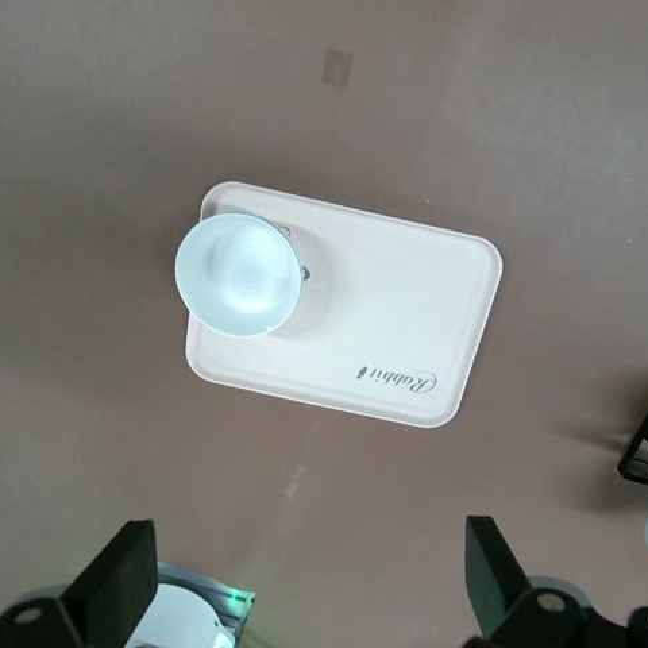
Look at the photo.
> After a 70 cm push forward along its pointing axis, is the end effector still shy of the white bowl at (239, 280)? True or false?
false
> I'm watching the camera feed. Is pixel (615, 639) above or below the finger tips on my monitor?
below
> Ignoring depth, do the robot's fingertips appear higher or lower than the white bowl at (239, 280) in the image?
lower
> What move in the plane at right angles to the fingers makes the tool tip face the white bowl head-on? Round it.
10 cm left, 8 cm up
